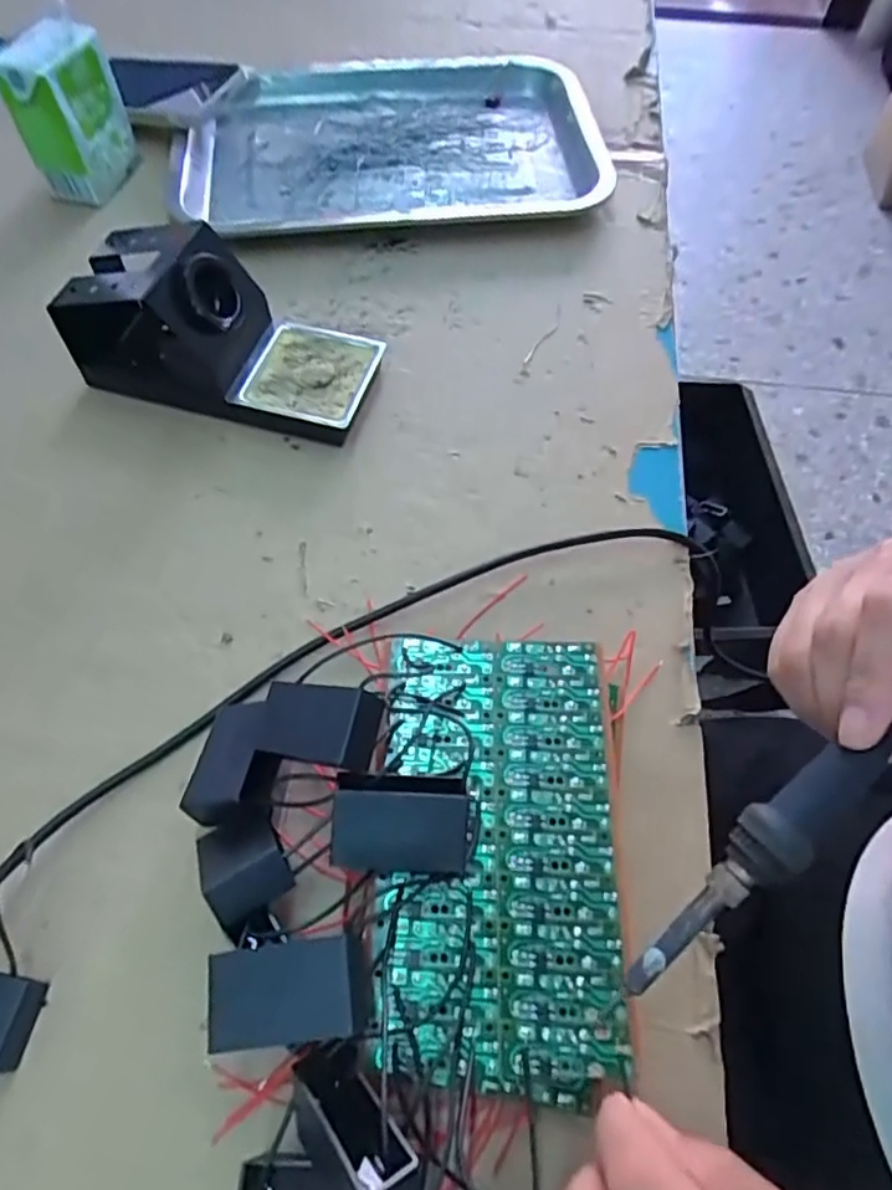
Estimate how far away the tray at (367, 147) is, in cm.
52.5
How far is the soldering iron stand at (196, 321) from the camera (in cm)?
39.1
